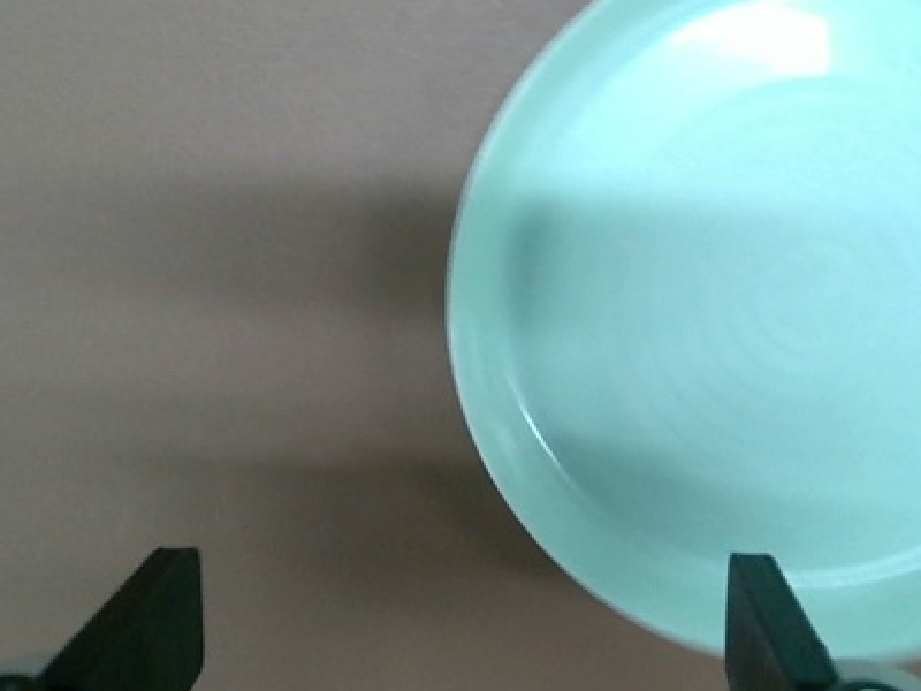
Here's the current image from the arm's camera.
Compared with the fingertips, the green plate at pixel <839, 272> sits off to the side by 0.091 meters right.
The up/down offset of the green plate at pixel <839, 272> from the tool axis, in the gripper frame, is 0.047 meters up.
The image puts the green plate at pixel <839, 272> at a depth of 0.229 meters.
